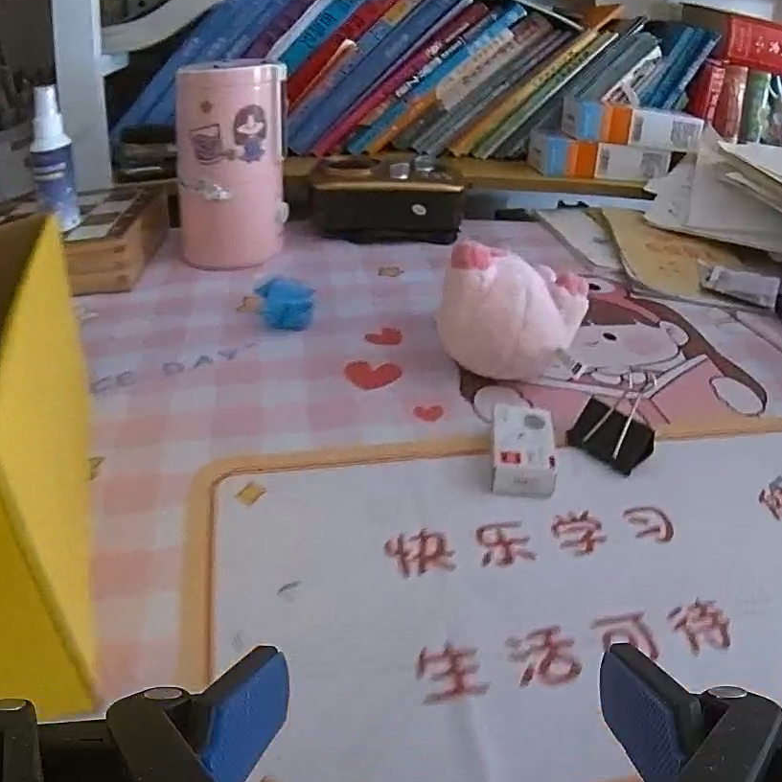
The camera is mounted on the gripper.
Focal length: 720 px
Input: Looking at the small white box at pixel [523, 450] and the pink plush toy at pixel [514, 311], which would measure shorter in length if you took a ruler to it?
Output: small white box
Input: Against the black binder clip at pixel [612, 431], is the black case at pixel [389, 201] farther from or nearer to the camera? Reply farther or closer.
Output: farther
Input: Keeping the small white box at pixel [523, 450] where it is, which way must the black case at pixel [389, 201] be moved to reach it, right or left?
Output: right
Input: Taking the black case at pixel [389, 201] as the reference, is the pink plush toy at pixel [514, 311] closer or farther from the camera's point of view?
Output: closer
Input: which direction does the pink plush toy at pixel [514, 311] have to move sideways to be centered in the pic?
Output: left
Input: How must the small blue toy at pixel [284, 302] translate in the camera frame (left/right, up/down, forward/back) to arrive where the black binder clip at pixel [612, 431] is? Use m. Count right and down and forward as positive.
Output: (0.192, 0.090, -0.075)
